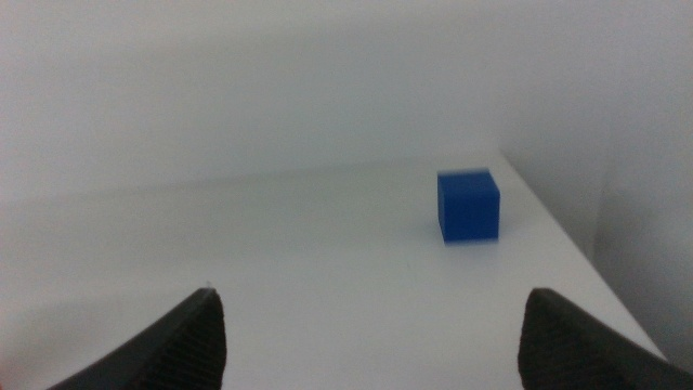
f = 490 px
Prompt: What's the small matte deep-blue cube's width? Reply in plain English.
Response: I'd say 2.1 inches.

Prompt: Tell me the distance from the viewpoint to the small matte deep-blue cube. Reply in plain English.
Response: It's 17.4 inches away.

